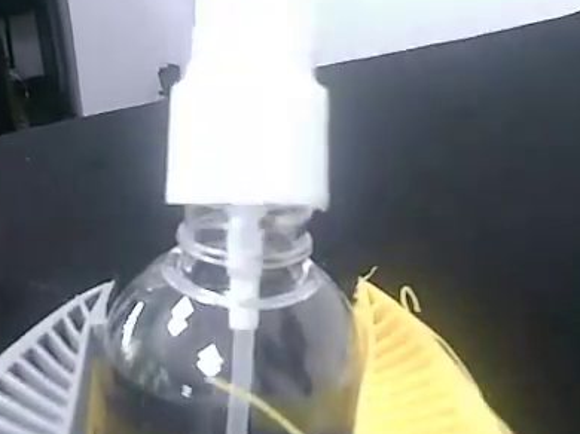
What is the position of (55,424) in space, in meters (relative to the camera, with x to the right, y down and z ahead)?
(-0.031, 0.027, 0.087)

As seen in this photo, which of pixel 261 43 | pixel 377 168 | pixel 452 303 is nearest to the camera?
pixel 261 43

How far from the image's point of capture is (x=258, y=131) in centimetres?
8.8

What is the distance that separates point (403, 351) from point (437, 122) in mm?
461

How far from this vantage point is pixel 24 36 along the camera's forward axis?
148.3cm

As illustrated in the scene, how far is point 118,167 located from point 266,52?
0.40 metres

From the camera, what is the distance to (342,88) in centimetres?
60.4

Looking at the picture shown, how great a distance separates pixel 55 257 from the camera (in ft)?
1.21

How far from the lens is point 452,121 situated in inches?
21.51

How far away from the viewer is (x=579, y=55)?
0.68 metres

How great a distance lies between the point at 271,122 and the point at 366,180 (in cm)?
37.4

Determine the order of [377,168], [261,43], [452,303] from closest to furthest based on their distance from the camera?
1. [261,43]
2. [452,303]
3. [377,168]

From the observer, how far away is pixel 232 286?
0.314 ft

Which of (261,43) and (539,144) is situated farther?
(539,144)

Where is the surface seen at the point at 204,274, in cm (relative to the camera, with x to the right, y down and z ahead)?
(-1.2, 0.8, 9.7)

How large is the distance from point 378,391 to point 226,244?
29 millimetres

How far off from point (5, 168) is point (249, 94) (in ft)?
1.38

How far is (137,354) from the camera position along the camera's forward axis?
0.10 meters

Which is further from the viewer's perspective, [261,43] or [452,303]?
[452,303]

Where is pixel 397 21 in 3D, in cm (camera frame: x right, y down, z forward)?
(15.5, -28.3, 99.7)

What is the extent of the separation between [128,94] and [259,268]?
1.59 m

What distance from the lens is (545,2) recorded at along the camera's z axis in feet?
2.74

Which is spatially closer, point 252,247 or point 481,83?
point 252,247
